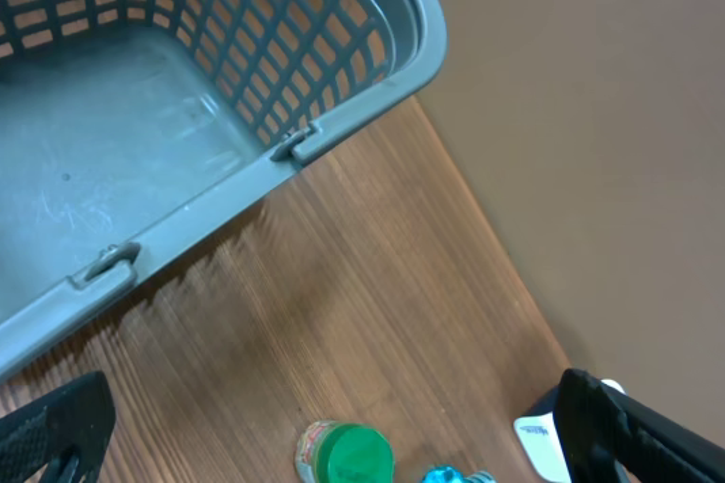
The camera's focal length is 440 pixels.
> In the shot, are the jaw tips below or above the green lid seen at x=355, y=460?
Above
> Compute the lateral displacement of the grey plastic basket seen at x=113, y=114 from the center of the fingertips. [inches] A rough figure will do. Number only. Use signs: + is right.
-9
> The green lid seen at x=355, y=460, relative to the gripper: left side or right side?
right
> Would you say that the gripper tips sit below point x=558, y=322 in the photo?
Yep
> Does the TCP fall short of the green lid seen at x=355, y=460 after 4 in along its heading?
Yep
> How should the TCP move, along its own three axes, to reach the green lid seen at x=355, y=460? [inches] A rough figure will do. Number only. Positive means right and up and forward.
(1, -11, 7)
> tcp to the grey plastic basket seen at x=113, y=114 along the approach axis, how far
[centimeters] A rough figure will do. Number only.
37
